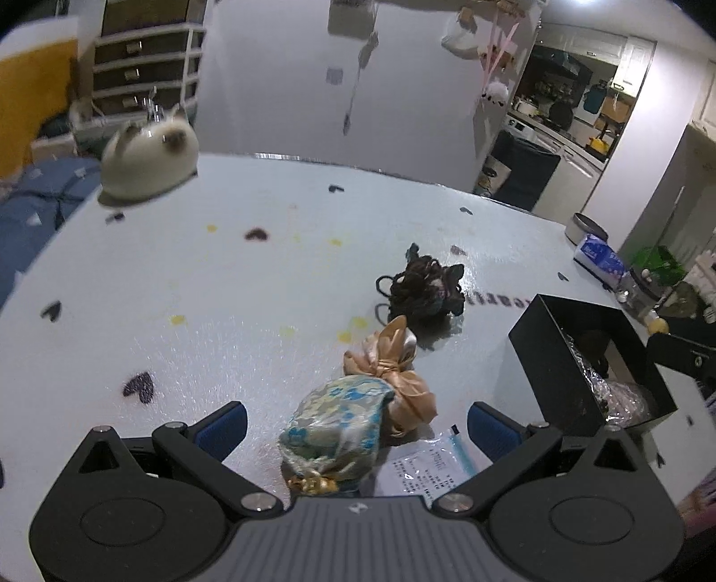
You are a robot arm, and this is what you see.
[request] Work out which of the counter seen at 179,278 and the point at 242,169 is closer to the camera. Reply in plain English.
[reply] Between the counter seen at 179,278 and the point at 242,169, the one closer to the camera is the counter seen at 179,278.
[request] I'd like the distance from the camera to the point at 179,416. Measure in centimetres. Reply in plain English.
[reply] The point at 179,416 lies at roughly 22.6 cm from the camera.
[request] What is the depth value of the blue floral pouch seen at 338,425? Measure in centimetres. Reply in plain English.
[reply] The blue floral pouch seen at 338,425 lies at roughly 19.3 cm from the camera.
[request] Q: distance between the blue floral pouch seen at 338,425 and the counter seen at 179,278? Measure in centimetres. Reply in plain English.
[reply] A straight line from the blue floral pouch seen at 338,425 to the counter seen at 179,278 would be 24.6 cm long.
